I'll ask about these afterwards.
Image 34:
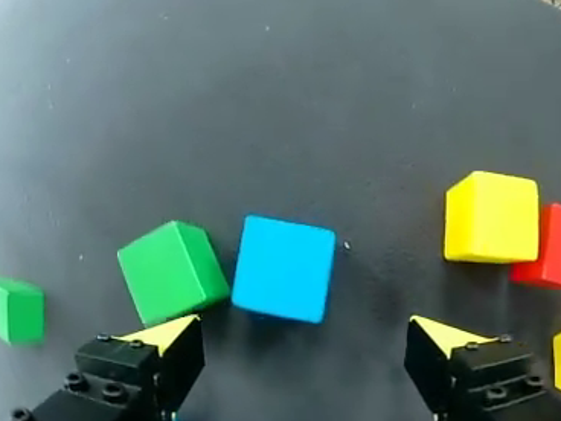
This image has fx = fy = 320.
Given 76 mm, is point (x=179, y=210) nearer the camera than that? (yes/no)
no
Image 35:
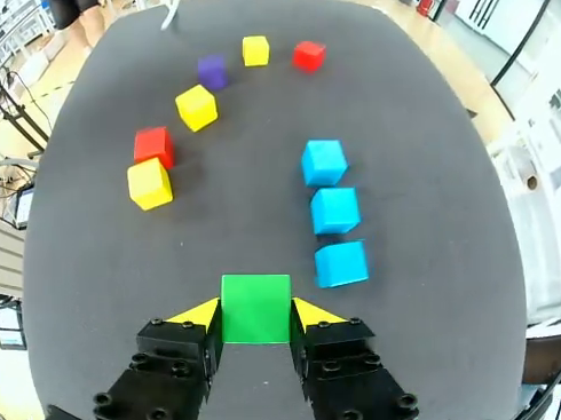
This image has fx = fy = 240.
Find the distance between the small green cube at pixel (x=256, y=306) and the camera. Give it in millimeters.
approximately 104 mm
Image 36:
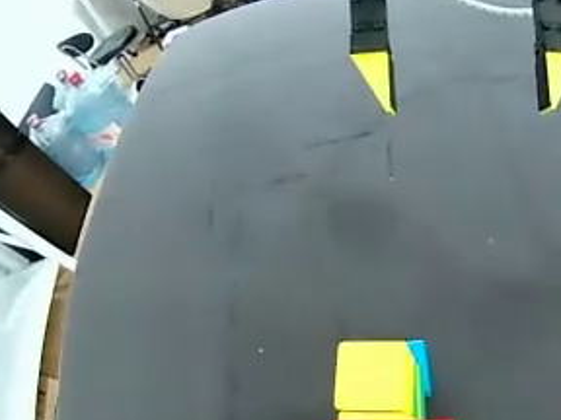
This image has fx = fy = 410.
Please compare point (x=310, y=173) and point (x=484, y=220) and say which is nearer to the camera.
point (x=484, y=220)
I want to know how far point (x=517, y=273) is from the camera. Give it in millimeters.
approximately 240 mm
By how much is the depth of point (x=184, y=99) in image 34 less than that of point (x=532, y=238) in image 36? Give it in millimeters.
93 mm
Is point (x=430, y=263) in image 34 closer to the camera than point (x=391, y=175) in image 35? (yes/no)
yes
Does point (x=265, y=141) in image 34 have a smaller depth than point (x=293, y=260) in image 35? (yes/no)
yes
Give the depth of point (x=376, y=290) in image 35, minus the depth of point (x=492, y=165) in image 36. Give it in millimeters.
-98 mm
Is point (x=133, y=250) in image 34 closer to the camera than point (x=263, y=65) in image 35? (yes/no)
yes
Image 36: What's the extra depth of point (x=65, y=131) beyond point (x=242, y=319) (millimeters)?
approximately 1444 mm
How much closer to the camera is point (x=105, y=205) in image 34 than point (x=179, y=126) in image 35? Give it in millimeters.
80 mm
